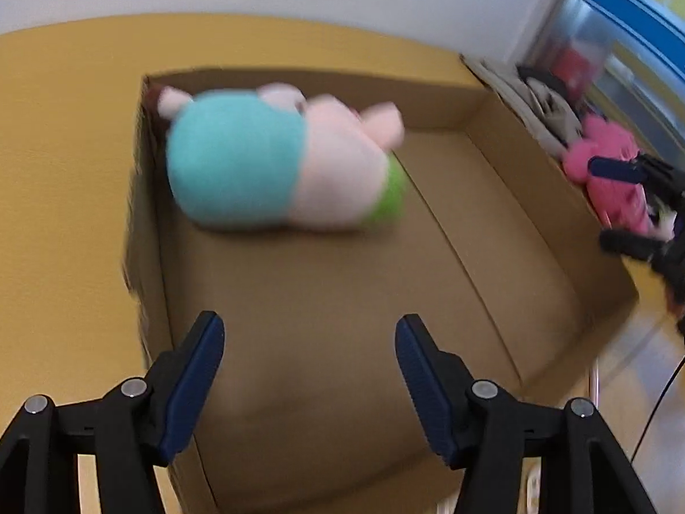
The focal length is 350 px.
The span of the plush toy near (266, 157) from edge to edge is 11 centimetres.
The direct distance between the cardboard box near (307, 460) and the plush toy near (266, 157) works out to 21 centimetres.
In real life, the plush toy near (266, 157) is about 18 centimetres long.
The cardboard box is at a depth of 19 centimetres.
